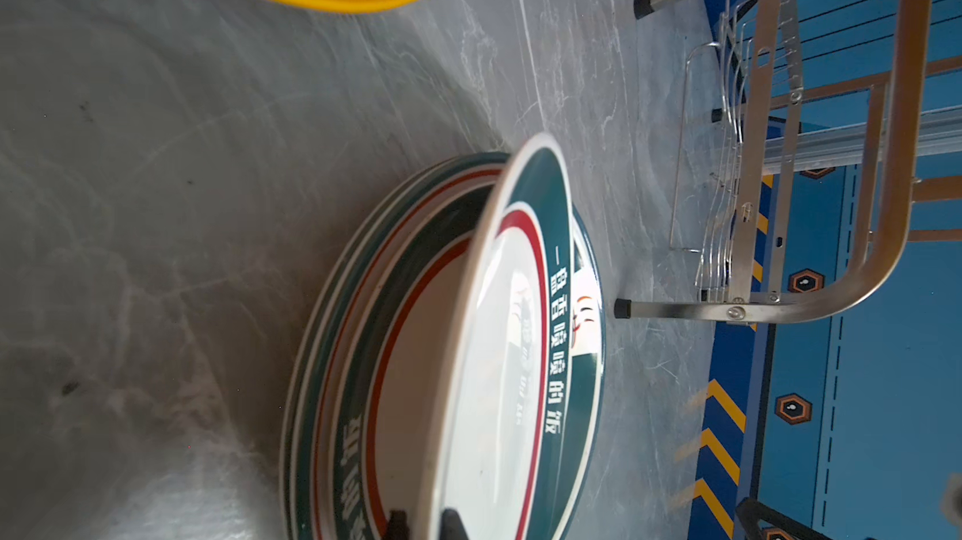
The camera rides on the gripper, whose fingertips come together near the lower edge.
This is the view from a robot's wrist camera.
**How far is the top plate located at (x=499, y=391) from the end effector fingertips, in centimeters? Leave out the unit.**
8.0

